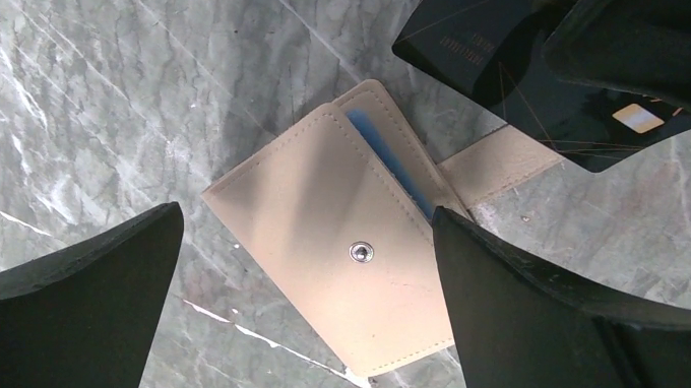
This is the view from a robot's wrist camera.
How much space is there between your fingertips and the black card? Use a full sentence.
The black card lies roughly 8.7 cm from the fingertips.
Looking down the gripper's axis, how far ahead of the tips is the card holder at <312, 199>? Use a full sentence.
The approach-axis offset between the TCP and the card holder at <312, 199> is 1.0 cm.
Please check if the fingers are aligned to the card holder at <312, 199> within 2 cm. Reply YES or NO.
YES.
